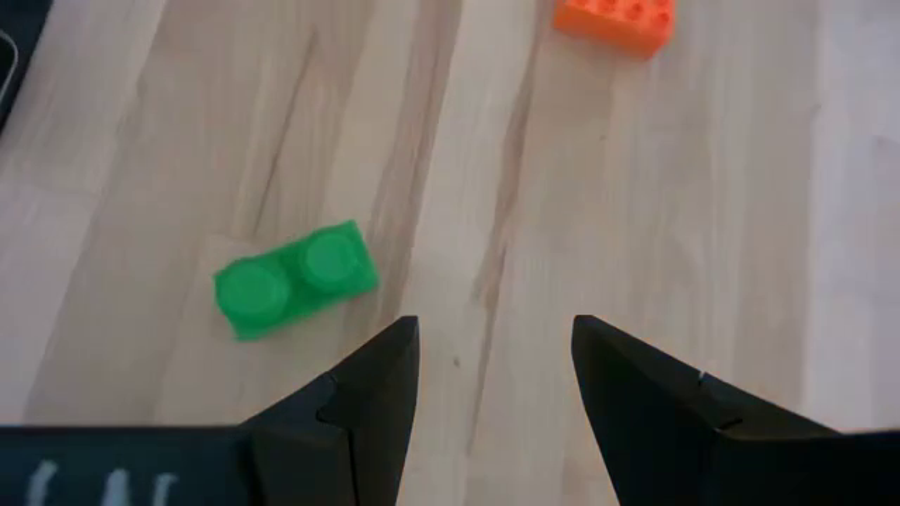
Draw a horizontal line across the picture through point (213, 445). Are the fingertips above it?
yes

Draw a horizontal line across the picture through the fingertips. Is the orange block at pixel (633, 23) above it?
yes

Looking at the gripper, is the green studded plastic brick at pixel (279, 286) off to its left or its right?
left

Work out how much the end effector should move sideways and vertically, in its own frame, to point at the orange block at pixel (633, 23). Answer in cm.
right by 9, up by 9

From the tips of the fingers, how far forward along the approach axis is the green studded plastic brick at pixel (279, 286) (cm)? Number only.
7

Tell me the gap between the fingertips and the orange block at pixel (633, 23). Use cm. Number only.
22

